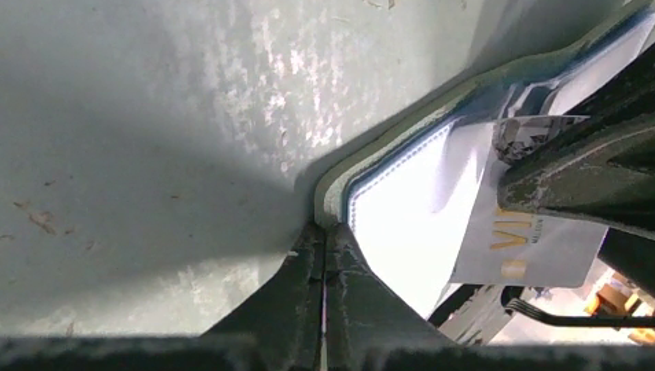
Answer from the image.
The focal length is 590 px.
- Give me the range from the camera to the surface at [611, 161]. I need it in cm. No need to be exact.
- 16 cm
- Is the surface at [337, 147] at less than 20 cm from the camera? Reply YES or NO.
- YES
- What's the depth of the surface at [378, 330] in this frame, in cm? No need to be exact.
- 8 cm
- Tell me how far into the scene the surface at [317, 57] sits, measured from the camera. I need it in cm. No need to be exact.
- 11 cm
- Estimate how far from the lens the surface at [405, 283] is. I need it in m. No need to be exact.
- 0.20 m
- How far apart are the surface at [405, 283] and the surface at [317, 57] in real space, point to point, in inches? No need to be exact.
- 4 in
